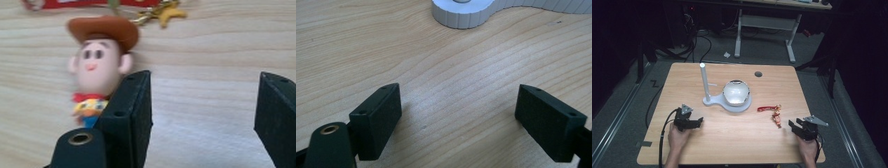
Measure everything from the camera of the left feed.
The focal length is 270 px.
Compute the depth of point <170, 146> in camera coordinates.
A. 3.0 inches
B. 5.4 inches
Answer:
B
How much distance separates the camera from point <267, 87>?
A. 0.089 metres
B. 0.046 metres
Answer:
A
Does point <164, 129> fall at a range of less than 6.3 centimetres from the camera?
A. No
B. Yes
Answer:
A
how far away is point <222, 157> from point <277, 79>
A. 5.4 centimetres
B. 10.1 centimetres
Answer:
A
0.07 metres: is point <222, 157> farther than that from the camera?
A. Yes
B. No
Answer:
A
